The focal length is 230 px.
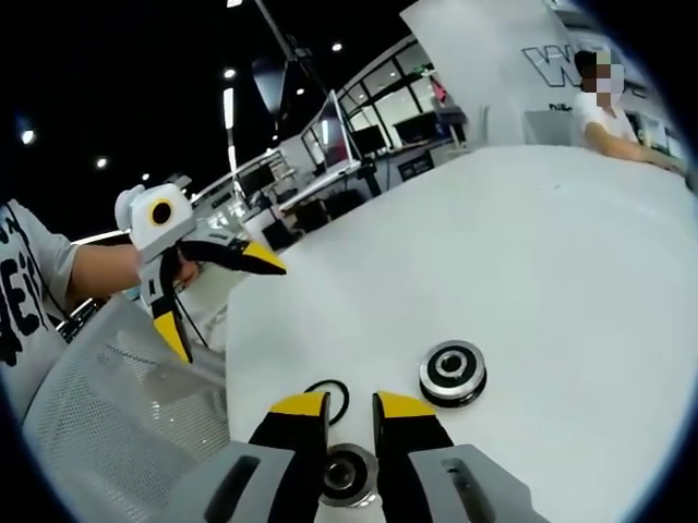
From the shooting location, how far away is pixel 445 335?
0.544 ft

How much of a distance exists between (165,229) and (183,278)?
0.085 meters

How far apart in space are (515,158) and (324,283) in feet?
2.193

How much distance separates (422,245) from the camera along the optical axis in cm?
29.3

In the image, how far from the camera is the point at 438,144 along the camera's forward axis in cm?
170.5

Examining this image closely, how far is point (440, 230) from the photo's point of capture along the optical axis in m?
0.310

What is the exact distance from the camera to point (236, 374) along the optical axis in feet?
0.745

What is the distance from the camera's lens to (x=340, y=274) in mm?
321

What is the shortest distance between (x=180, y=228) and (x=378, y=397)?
0.790 ft

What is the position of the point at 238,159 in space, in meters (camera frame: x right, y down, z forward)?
(-2.176, -2.251, 3.644)

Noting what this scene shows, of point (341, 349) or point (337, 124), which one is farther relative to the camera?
point (337, 124)

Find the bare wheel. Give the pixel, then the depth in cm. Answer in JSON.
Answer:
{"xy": [347, 475], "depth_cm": 8.8}

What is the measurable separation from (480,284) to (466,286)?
0.014 m

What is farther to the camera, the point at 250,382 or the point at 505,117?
the point at 505,117

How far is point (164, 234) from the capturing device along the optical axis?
0.174 m

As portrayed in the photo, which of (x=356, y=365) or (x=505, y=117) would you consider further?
(x=505, y=117)

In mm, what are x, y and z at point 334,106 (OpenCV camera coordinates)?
(-49, -478, 518)

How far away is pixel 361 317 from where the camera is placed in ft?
0.742
